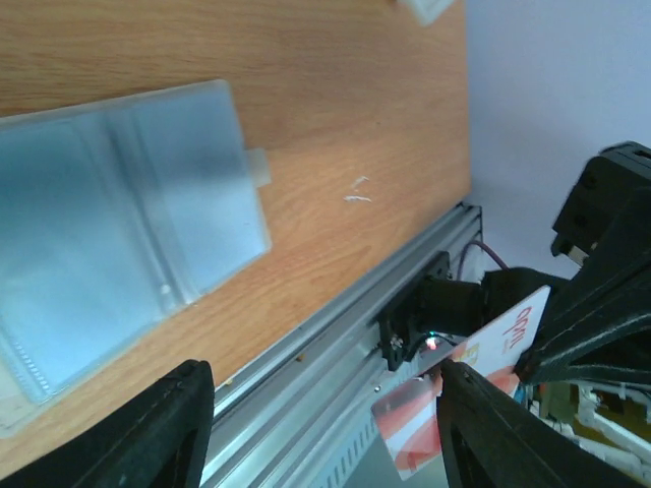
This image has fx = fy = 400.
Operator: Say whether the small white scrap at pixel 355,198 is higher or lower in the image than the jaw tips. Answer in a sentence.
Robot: The small white scrap at pixel 355,198 is higher in the image.
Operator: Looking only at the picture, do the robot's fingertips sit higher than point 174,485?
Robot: Yes.
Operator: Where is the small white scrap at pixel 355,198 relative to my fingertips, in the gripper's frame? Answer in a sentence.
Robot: Go 0.9 in to the right, 1.8 in down and 10.1 in forward.
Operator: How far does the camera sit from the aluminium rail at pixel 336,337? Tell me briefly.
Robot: Roughly 13.1 in from the viewpoint.
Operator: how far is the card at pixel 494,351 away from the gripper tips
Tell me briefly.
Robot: That's about 1.9 in.
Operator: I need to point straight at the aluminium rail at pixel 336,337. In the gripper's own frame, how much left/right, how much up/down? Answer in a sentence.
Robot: It's 0.3 in to the right and 5.7 in down in the gripper's frame.
